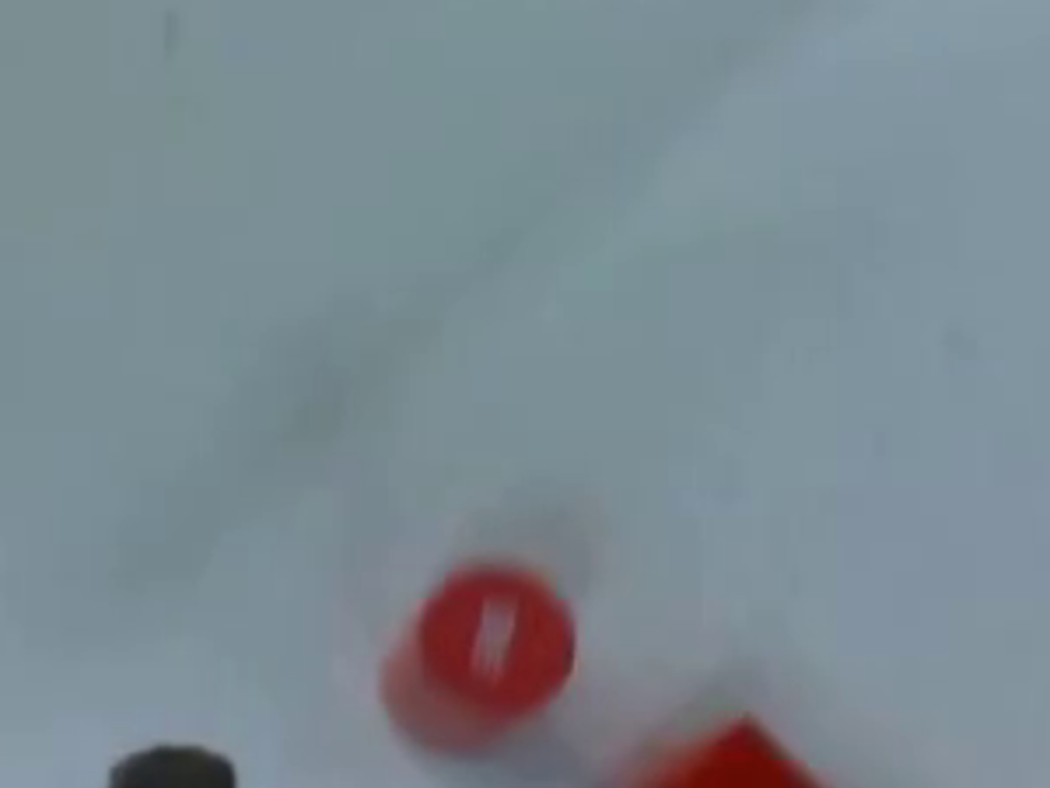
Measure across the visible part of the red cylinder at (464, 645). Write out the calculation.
True span ~ 2.8 cm
Edge pixels: (425, 605), (533, 714)
Span in the image = sqrt((533 - 425)**2 + (714 - 605)**2) = 153 px
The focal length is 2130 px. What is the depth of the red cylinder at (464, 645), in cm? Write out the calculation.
Distance from the camera = focal length * true span / span in the image = 2130 * 2.8 / 153 = 39.0 cm
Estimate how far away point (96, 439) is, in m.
0.46
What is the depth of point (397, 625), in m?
0.45
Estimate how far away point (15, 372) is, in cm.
46.3
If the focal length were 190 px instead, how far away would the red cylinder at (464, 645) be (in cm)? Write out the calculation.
Distance from the camera = focal length * true span / span in the image = 190 * 2.8 / 153 = 3.5 cm
